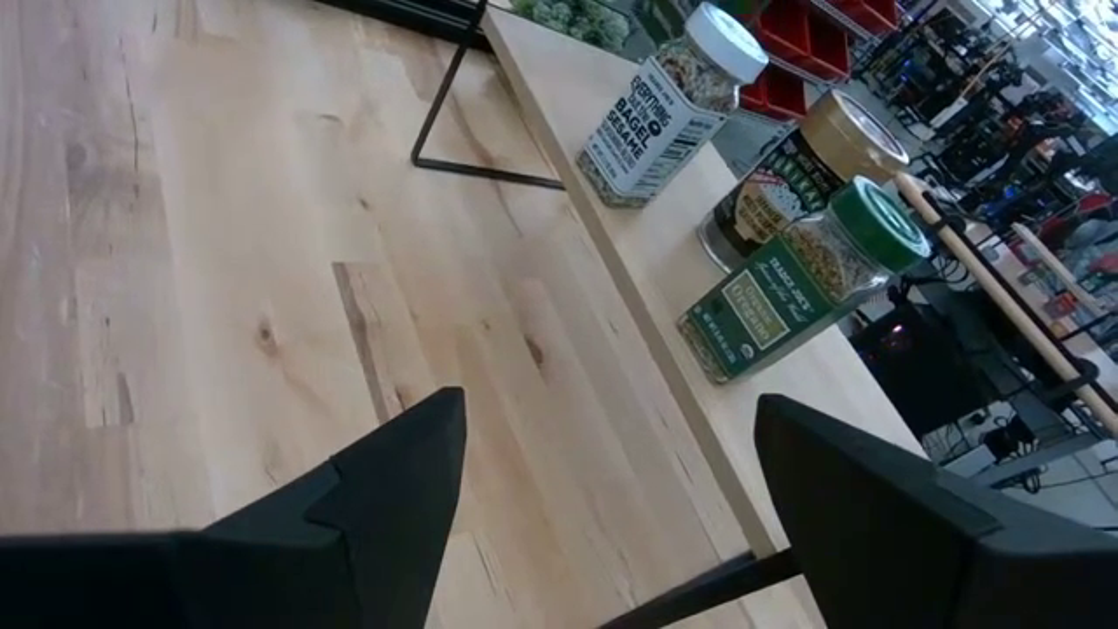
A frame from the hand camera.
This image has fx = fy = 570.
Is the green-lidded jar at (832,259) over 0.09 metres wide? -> No
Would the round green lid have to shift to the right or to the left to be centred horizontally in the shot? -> Left
